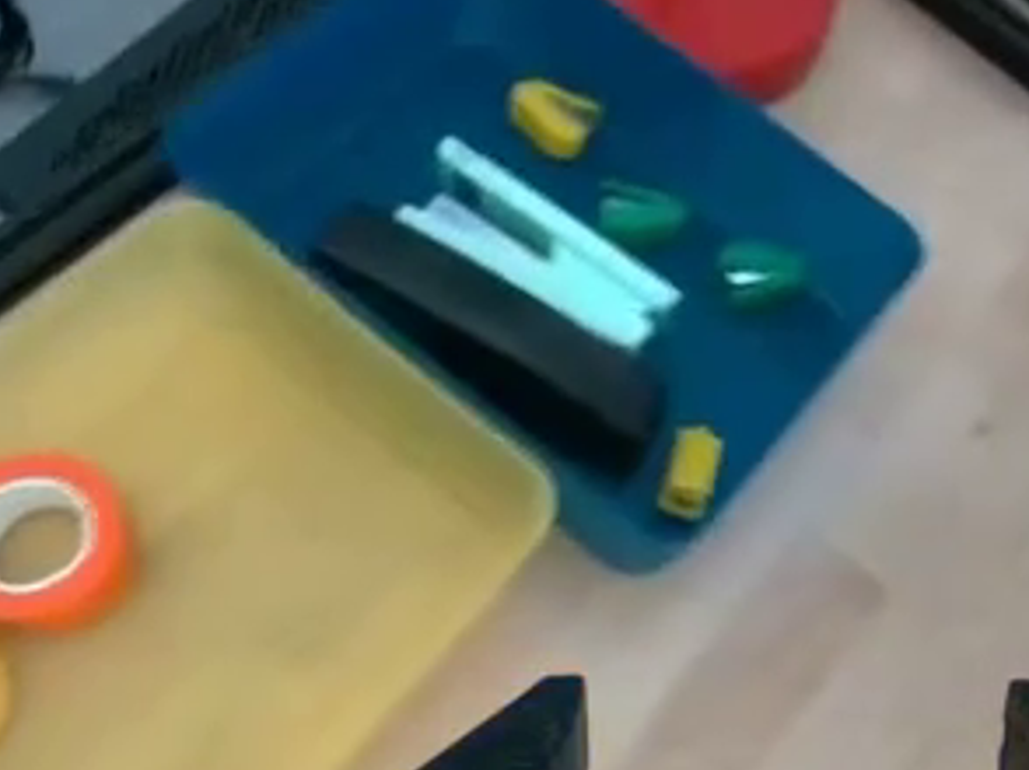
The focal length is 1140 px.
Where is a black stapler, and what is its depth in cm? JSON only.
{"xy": [488, 330], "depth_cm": 43.3}
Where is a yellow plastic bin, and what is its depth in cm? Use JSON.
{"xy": [271, 400], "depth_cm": 45.9}
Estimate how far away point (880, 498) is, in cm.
49.8
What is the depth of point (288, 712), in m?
0.418
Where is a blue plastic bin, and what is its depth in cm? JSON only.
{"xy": [831, 208], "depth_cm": 48.7}
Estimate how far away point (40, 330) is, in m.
0.445
